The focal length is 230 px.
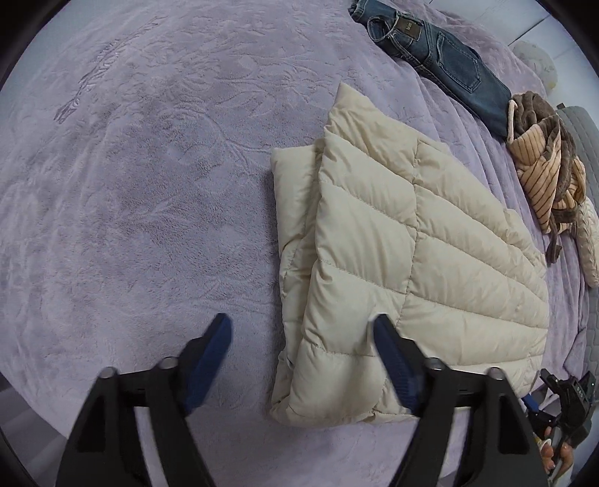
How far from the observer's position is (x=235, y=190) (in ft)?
0.555

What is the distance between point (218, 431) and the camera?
13.3 centimetres

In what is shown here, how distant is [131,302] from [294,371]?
128 mm

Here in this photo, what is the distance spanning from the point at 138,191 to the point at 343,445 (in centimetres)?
28.3

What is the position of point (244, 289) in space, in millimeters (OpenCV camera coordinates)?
(-41, 24, 161)

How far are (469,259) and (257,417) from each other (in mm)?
217

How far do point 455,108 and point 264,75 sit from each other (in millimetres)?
351

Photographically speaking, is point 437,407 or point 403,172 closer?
point 437,407

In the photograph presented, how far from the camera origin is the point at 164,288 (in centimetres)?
14.4

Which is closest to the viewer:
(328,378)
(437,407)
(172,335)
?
(437,407)

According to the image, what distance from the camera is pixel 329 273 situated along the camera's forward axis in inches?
4.80

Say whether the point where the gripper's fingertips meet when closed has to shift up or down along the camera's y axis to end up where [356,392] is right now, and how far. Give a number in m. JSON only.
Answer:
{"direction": "down", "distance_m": 0.046}

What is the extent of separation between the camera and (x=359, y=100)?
15.4 cm

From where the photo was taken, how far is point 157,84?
15.5cm

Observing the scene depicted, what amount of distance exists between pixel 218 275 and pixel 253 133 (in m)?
0.125

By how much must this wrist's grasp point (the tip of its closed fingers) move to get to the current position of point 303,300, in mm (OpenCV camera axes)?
(1, -8, 3)

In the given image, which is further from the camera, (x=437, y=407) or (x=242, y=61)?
(x=242, y=61)

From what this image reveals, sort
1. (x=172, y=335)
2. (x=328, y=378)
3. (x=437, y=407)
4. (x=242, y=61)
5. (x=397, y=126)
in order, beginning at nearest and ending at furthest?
(x=437, y=407) < (x=328, y=378) < (x=172, y=335) < (x=397, y=126) < (x=242, y=61)

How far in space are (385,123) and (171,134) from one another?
0.182 m

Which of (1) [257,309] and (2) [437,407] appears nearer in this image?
(2) [437,407]

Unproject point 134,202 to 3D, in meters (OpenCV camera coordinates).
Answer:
(-0.133, -0.042, 0.145)

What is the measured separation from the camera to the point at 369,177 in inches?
5.56

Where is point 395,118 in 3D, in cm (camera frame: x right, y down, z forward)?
(11.6, -16.8, 23.0)

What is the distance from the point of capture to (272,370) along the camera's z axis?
0.514ft

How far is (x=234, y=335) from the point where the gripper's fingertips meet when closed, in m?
0.057

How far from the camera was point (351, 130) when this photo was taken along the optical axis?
150mm

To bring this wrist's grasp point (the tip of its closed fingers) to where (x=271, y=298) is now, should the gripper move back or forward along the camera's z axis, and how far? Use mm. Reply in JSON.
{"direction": "forward", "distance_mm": 35}
